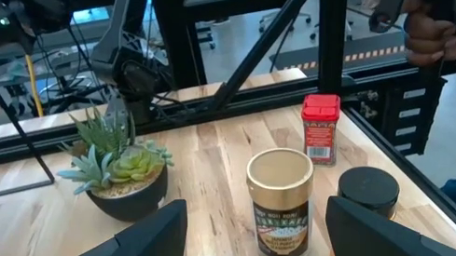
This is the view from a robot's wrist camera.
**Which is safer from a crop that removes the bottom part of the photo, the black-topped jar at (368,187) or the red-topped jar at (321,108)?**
The red-topped jar.

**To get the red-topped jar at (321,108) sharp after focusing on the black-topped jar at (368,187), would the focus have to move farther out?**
Yes.

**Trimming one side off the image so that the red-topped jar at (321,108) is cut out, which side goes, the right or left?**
Right.

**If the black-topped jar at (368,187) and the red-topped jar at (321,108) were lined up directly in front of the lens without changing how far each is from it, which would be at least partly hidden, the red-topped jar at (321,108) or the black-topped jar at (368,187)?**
The red-topped jar.

